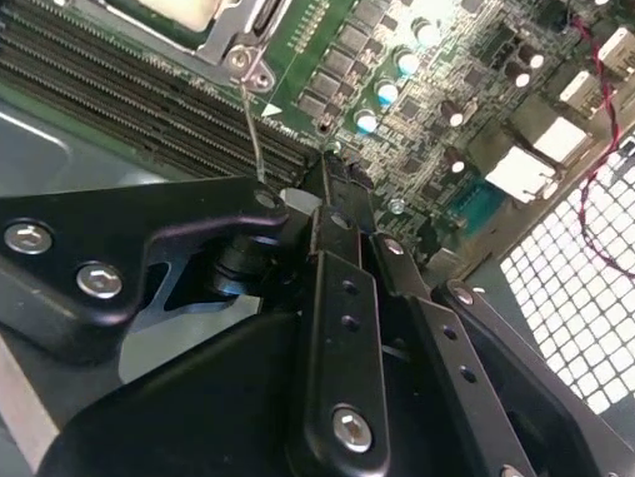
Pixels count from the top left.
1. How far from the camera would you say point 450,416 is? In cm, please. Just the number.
7.5
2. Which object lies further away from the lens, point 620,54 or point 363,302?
point 620,54
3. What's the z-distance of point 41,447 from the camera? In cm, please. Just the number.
6.2
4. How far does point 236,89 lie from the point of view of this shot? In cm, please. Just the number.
19.9
